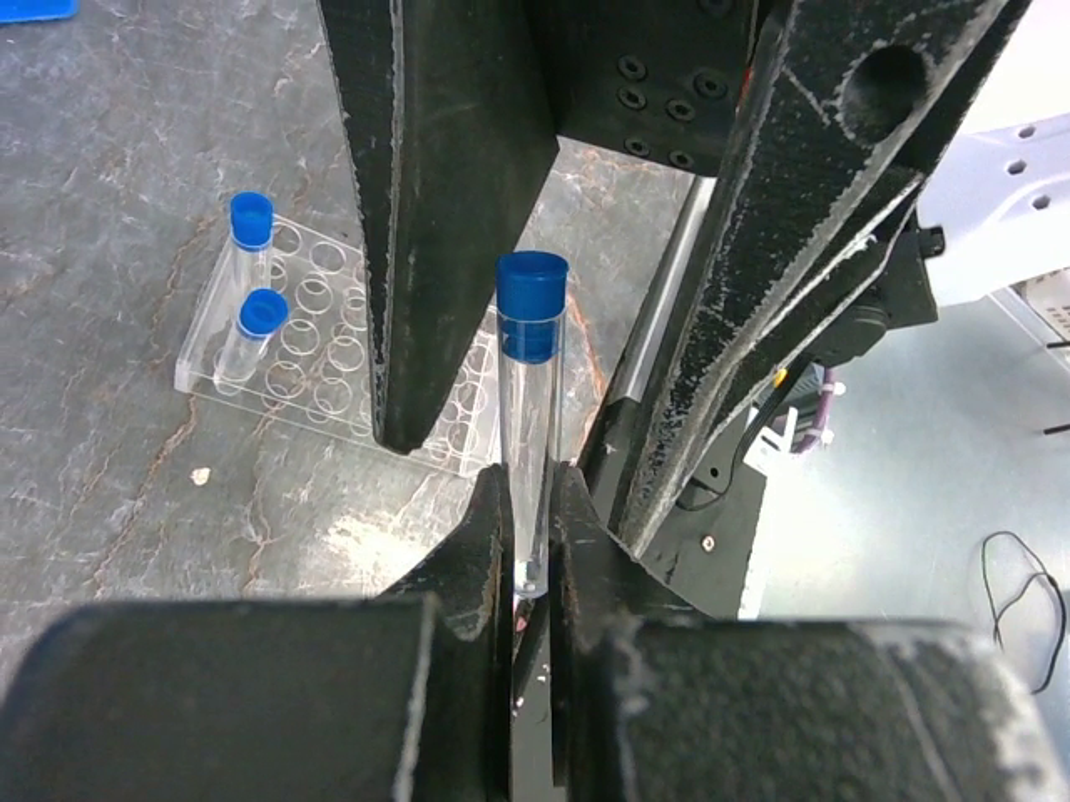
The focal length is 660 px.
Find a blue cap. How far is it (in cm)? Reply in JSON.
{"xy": [251, 208], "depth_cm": 20.4}
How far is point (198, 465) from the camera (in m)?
0.26
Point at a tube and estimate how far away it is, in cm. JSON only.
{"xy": [532, 276], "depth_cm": 11.3}
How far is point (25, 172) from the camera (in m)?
0.26
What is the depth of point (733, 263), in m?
0.08
